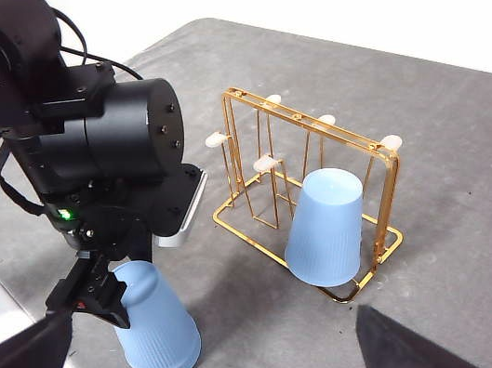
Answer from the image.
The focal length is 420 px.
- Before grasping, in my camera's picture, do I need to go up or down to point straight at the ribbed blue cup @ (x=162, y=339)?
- down
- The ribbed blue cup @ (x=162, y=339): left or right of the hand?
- left
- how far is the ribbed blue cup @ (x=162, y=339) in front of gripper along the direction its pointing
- 23.8 cm
